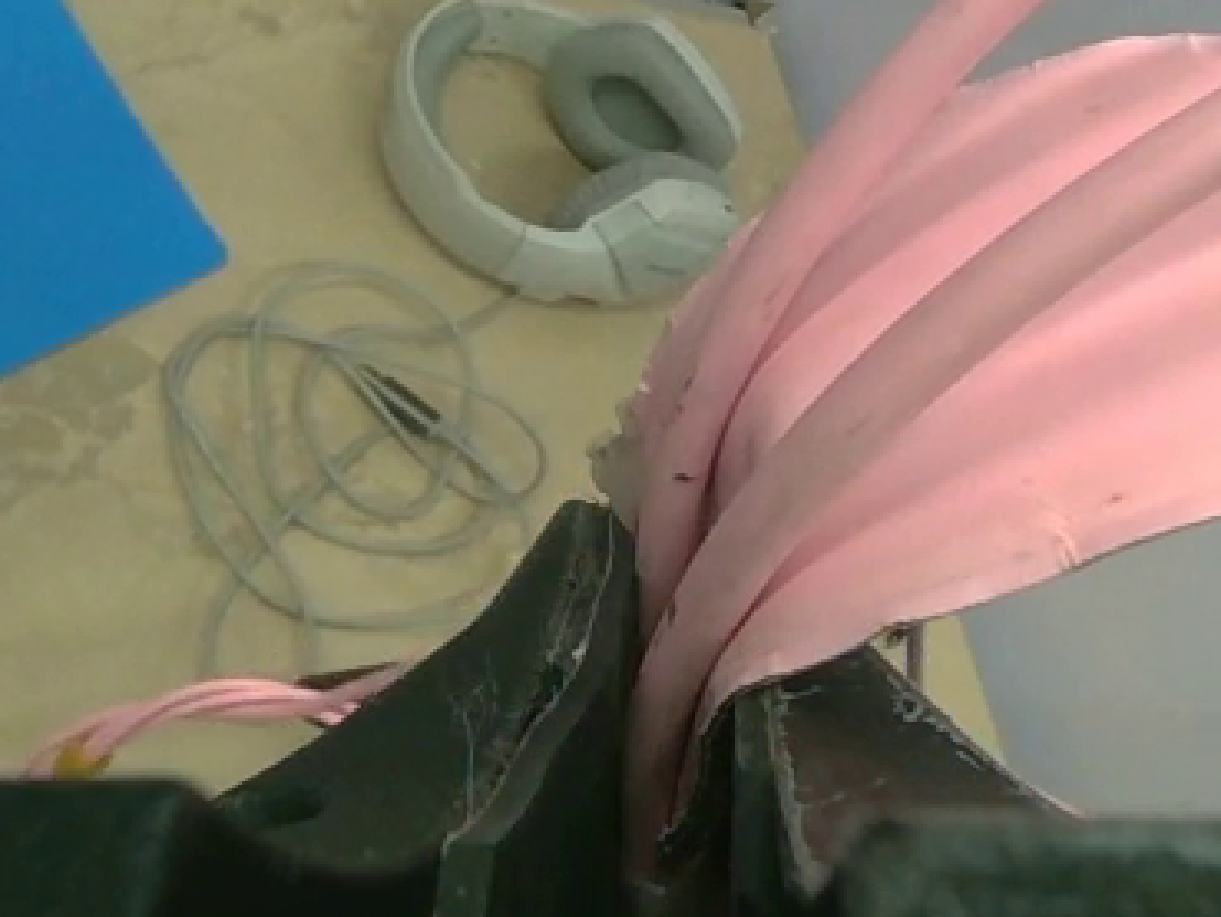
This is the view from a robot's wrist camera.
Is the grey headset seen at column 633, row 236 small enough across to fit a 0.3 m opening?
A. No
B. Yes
B.
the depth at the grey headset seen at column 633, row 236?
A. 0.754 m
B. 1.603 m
A.
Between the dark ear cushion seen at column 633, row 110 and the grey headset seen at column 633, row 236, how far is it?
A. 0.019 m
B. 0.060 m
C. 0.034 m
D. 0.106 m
D.
